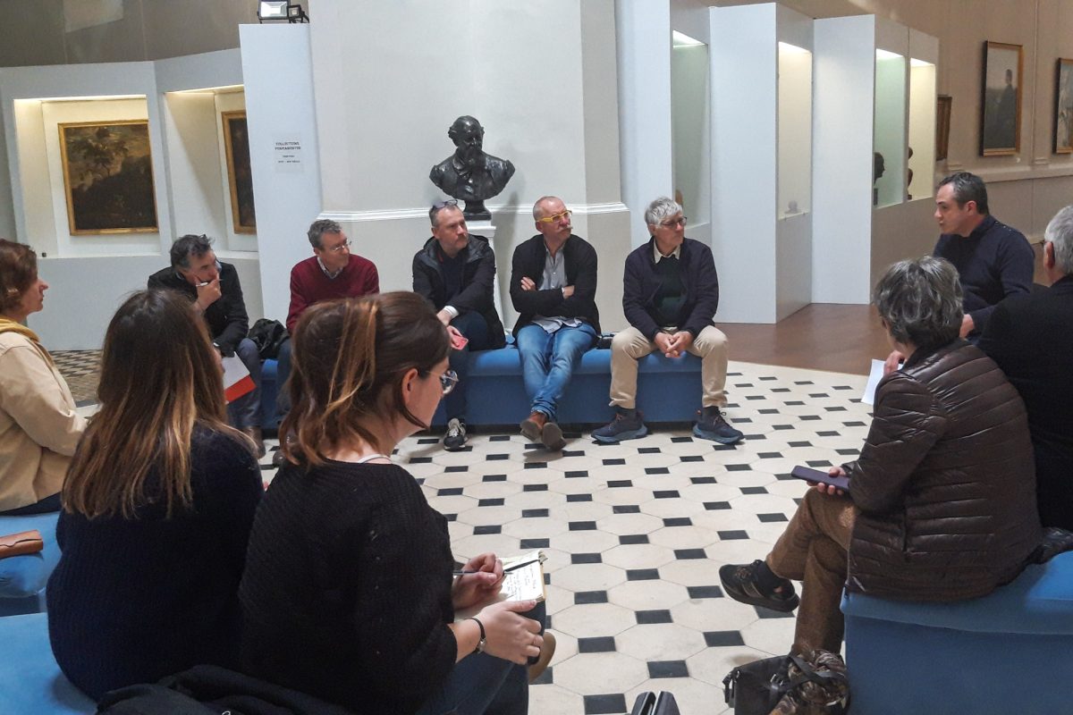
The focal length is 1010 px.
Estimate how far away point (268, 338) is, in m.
6.723
